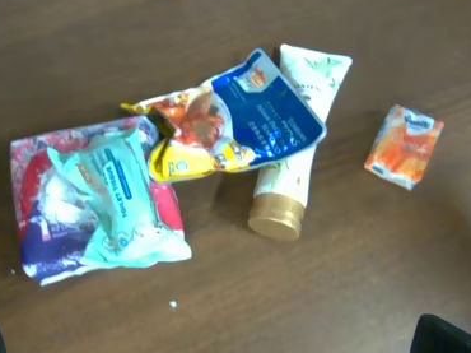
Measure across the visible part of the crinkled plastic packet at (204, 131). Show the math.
Real size ≈ 14.9 cm
Edges: (151, 153), (297, 93)
Size in the image = √((297 - 151)² + (153 - 93)²) = 158 px
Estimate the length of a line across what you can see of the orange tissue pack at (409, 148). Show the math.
Real size ≈ 5.3 cm
Edges: (378, 135), (430, 157)
Size in the image = √((430 - 378)² + (157 - 135)²) = 56 px
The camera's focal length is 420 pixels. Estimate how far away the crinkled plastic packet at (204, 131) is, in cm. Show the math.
Distance = focal length × real size / size in the image = 420 × 14.9 / 158 = 39.6 cm
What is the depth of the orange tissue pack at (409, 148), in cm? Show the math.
Distance = focal length × real size / size in the image = 420 × 5.3 / 56 = 39.8 cm
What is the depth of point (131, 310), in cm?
37.3
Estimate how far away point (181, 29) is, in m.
0.467
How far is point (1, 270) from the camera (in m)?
0.379
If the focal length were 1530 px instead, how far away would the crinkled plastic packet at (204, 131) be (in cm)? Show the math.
Distance = focal length × real size / size in the image = 1530 × 14.9 / 158 = 144.3 cm
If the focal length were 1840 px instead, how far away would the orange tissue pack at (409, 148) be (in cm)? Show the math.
Distance = focal length × real size / size in the image = 1840 × 5.3 / 56 = 174.1 cm
